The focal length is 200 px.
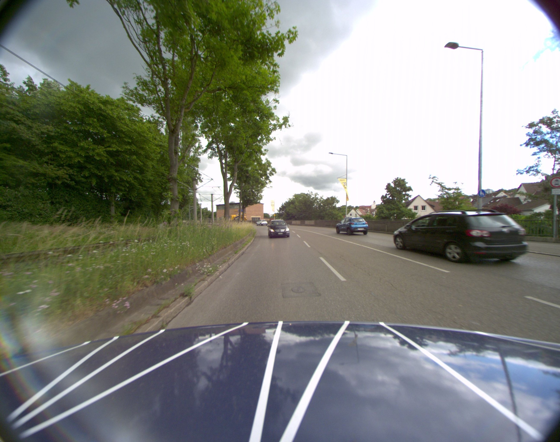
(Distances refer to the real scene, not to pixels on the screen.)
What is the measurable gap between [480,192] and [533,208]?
43.0 m

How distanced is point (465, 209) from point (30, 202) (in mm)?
35880

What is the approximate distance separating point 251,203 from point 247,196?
10.6ft

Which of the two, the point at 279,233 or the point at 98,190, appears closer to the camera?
the point at 279,233

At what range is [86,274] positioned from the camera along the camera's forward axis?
120 inches

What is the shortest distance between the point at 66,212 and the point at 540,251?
26.9m

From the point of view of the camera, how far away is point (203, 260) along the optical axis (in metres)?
5.93

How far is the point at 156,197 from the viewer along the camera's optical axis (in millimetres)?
30587

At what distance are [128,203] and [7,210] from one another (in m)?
13.9

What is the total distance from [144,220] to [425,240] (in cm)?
3288

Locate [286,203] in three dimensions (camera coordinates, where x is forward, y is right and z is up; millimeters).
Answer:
(66534, 1823, 6768)

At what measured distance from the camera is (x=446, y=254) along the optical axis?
626cm

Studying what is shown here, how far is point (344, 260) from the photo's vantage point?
297 inches

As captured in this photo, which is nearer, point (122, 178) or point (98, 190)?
point (122, 178)

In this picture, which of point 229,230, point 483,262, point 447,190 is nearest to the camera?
point 483,262

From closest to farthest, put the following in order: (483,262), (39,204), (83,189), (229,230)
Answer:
(483,262)
(229,230)
(39,204)
(83,189)

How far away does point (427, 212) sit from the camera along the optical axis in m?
49.4

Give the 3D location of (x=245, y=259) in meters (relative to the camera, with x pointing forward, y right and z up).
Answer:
(8.66, -1.59, -1.59)

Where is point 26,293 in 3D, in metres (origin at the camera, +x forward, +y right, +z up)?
(2.24, -2.90, -0.80)

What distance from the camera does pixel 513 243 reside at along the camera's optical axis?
4.53 metres

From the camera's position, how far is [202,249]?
20.6 ft

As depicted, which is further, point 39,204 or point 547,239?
point 39,204

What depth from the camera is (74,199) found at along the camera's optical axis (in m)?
17.3
